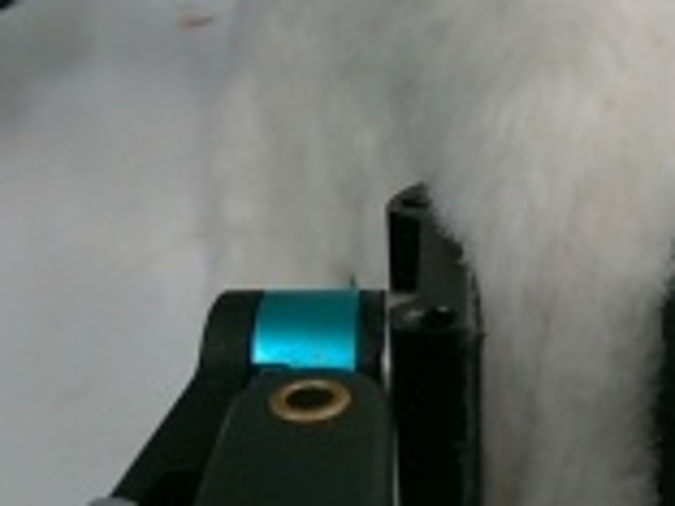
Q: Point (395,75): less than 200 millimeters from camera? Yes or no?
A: Yes
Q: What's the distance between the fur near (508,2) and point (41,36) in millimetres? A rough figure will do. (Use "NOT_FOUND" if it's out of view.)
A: 256 millimeters
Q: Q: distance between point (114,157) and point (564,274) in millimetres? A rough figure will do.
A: 200 millimeters
